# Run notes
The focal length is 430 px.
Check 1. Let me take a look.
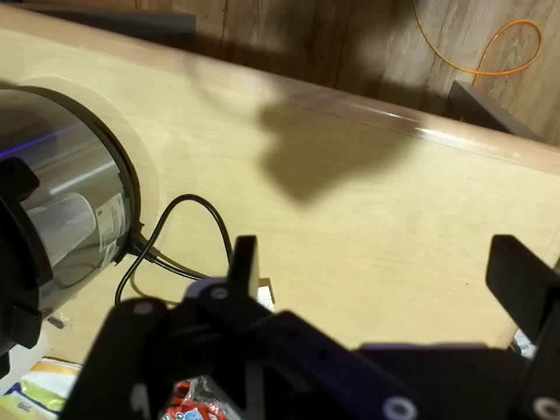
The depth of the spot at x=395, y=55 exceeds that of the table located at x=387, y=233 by 64 centimeters.
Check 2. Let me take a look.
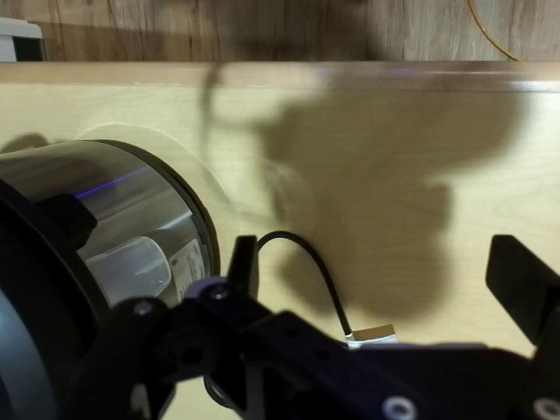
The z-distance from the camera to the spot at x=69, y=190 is 35 centimeters.
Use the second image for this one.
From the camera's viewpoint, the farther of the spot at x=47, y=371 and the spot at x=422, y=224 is the spot at x=422, y=224.
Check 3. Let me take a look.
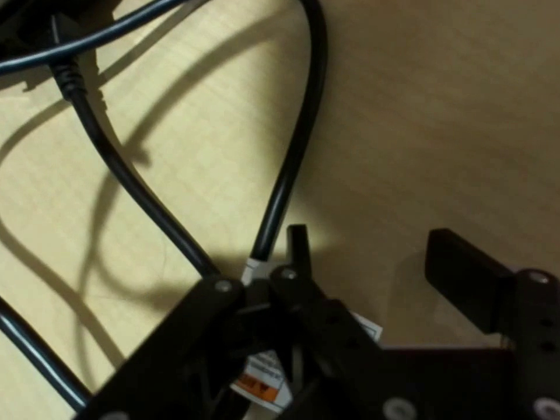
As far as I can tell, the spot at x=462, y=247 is 14 centimeters from the camera.
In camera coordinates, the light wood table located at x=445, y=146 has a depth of 17 centimeters.
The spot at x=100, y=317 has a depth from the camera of 22 centimeters.
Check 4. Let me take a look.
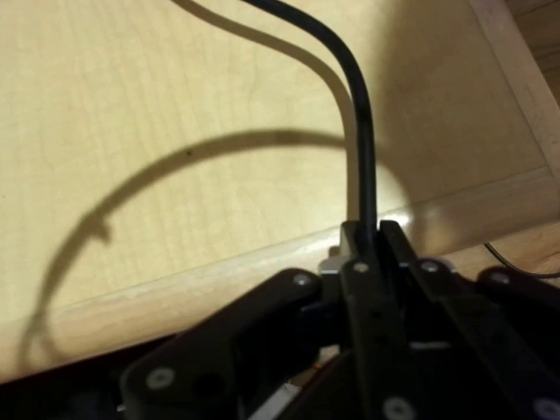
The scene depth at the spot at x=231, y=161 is 22 centimeters.
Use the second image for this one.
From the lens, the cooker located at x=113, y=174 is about 40 centimeters away.
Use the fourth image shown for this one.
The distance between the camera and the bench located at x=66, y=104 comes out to 25 centimeters.
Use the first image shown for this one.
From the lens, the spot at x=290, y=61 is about 126 centimeters away.
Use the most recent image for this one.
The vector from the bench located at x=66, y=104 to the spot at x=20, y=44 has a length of 5 centimeters.
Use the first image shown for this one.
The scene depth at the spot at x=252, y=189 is 57 centimeters.
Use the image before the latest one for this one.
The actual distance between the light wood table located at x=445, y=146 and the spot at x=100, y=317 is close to 18 centimeters.
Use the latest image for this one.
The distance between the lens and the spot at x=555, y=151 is 20 centimeters.
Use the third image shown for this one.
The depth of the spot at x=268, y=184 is 19 centimeters.
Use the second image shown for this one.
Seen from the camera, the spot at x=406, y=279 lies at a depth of 45 centimeters.
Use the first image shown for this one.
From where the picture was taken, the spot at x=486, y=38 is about 111 centimeters away.
